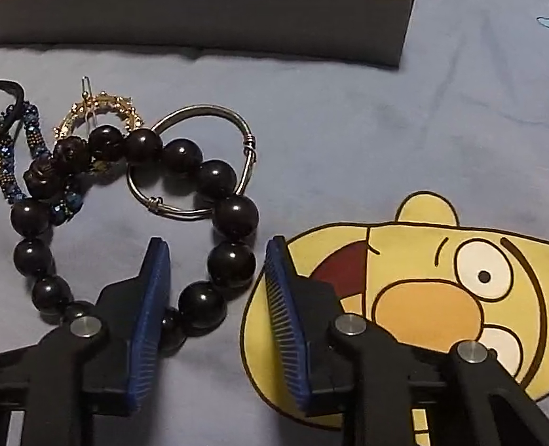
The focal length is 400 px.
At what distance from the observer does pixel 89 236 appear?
0.13 m

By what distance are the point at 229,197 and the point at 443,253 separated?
75mm

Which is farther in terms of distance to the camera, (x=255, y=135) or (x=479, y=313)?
(x=255, y=135)

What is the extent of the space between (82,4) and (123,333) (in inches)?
6.85

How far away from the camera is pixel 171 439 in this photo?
0.10 m

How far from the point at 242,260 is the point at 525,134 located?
133 millimetres

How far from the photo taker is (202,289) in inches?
4.57

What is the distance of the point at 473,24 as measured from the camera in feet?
0.67

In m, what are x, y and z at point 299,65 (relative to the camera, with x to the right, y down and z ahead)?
(0.013, -0.069, 0.171)

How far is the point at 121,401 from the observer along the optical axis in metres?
0.07

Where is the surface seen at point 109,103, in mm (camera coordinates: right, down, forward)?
(-69, -49, 154)

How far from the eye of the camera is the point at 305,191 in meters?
0.14

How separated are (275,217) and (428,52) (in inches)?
4.91

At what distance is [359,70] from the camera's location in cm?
16.9

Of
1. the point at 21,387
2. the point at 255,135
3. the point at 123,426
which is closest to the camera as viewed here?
the point at 21,387

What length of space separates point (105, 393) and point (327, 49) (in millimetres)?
163

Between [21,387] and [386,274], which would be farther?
[386,274]

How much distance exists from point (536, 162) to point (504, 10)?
15.3cm

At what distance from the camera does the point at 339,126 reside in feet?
0.50

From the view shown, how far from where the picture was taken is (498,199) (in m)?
0.14

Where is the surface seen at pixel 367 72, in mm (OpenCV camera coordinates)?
(43, -66, 169)

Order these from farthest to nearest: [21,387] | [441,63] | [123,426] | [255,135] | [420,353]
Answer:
1. [441,63]
2. [255,135]
3. [123,426]
4. [420,353]
5. [21,387]

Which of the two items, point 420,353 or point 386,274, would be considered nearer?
point 420,353
